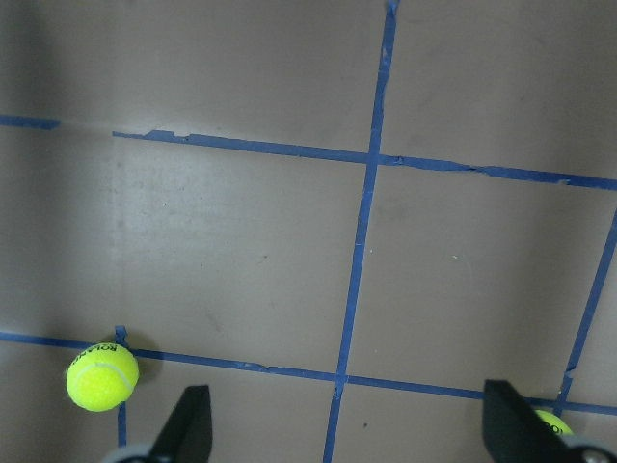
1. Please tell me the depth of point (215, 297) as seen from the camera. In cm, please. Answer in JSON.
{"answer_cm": 46.9}
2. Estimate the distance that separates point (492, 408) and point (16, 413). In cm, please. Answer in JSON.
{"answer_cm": 58.9}
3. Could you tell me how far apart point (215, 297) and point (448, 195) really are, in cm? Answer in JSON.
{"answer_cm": 25.8}
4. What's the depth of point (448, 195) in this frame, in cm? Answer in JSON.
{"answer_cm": 42.4}
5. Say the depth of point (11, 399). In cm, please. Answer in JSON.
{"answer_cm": 52.3}
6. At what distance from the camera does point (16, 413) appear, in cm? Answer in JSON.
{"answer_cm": 52.7}
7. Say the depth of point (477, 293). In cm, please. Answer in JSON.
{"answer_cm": 45.0}
